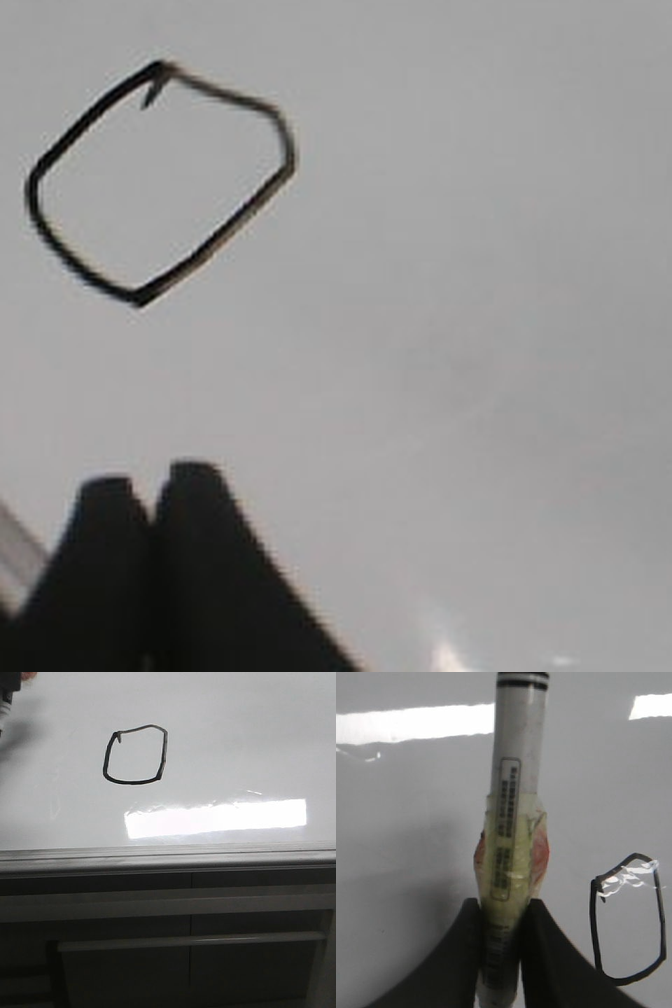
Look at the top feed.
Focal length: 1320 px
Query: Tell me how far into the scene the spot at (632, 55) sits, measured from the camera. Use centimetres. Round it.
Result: 34
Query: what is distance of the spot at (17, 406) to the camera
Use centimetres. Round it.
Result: 38
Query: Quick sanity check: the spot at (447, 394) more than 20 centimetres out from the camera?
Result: Yes.
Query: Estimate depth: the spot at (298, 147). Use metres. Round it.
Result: 0.36
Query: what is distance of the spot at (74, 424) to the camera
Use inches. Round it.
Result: 15
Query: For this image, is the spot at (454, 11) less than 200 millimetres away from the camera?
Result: No.
